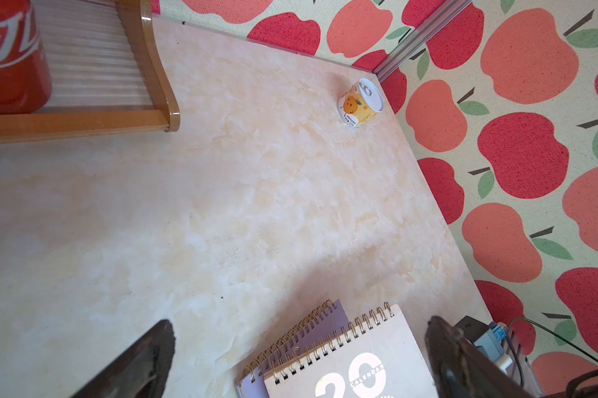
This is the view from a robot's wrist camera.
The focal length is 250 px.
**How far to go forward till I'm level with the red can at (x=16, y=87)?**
13.5cm

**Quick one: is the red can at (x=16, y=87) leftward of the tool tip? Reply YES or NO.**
YES

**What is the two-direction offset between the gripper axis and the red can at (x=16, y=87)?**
left by 21.0cm / up by 6.9cm

